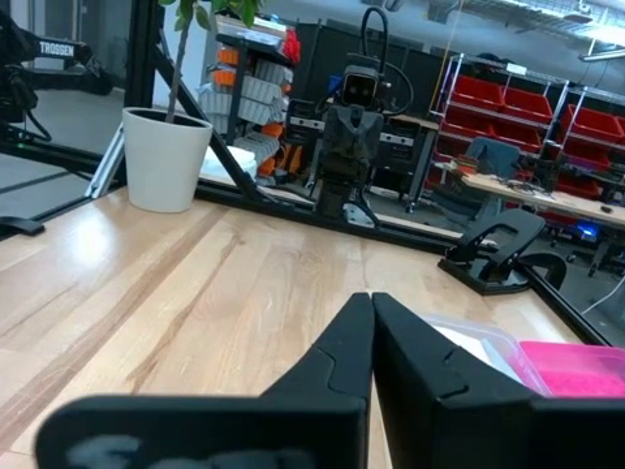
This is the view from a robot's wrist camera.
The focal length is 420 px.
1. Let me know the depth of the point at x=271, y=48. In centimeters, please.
263.5 centimeters
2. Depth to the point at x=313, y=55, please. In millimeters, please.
3549 millimeters
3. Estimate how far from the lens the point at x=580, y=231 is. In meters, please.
3.841 meters
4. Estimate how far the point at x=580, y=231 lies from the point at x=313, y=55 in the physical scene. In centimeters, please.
292.1 centimeters
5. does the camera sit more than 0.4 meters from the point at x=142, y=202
Yep
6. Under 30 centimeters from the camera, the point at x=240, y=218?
Nope
